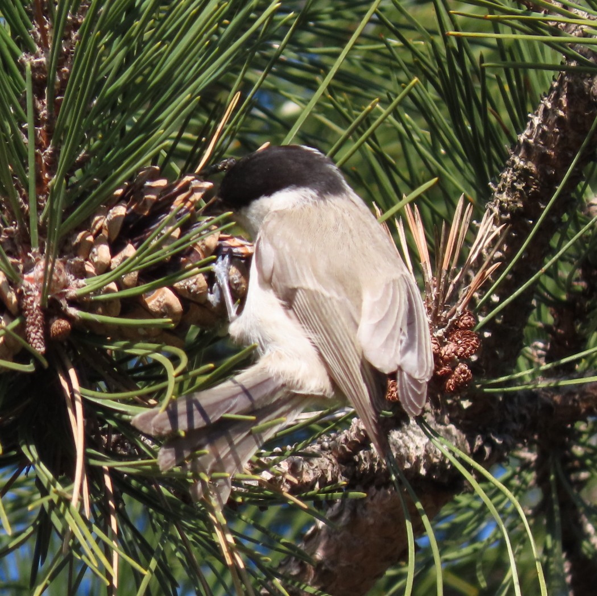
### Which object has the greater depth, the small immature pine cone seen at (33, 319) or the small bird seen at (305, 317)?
small bird

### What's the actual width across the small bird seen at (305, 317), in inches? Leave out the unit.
2.2

